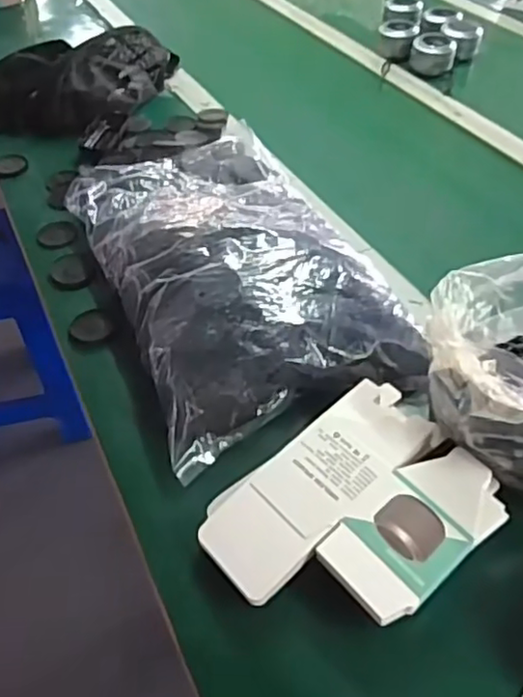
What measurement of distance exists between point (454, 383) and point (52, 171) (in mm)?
681

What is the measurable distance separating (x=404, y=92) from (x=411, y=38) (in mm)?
153

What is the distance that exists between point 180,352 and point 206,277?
86mm

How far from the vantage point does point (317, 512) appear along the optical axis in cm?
51.1

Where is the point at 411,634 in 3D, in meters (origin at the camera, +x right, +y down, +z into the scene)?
(0.108, 0.208, 0.497)

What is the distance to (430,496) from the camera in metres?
0.508

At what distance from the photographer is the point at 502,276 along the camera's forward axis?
555 millimetres

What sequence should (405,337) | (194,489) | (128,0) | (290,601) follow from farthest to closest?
(128,0)
(405,337)
(194,489)
(290,601)

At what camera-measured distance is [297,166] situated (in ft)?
3.300

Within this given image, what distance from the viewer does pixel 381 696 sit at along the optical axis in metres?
0.468

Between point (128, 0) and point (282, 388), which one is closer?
point (282, 388)

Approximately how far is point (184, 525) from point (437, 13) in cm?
114.6

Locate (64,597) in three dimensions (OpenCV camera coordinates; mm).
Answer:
(-446, 555, 1438)

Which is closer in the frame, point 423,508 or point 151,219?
point 423,508

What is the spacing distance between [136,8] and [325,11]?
1.563 ft

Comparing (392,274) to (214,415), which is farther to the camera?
(392,274)

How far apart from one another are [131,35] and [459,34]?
1.998 feet

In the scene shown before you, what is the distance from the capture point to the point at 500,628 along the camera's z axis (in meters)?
0.504

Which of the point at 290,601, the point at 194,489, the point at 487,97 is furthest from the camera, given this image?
the point at 487,97

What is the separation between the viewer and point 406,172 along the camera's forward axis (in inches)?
37.92

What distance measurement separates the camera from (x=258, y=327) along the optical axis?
0.594 m

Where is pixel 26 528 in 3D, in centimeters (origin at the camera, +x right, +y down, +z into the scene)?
(-53.5, 40.6, 143.2)

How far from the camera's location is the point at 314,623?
1.602 ft
